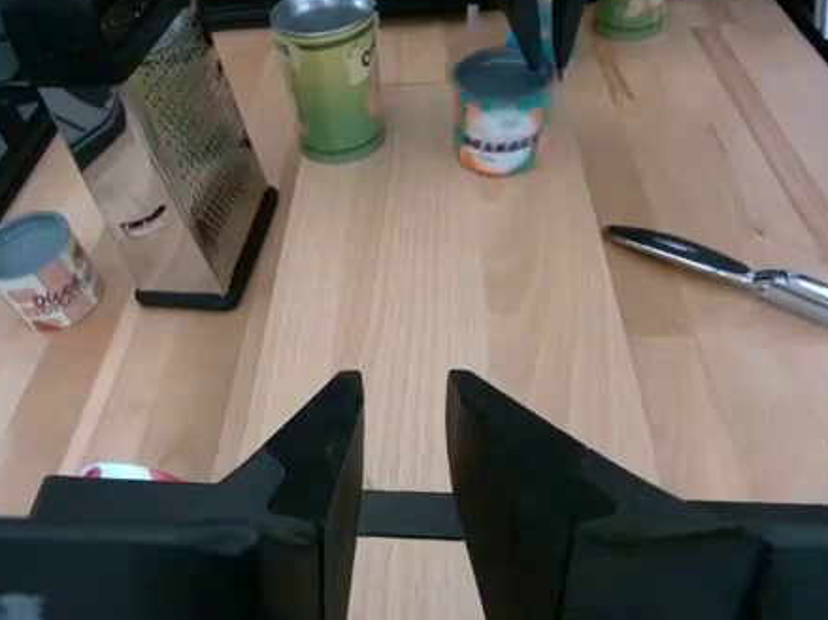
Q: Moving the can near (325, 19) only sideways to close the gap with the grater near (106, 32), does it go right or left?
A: left
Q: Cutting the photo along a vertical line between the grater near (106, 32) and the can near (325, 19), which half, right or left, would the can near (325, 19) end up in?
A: right
